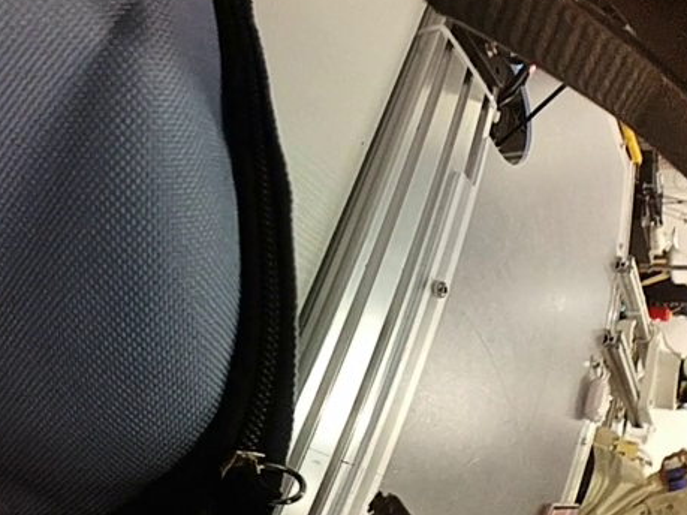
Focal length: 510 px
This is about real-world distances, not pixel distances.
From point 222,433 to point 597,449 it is 995 mm.
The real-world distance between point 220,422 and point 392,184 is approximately 229 mm.
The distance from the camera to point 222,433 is 89 mm.
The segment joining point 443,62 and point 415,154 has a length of 84 mm.
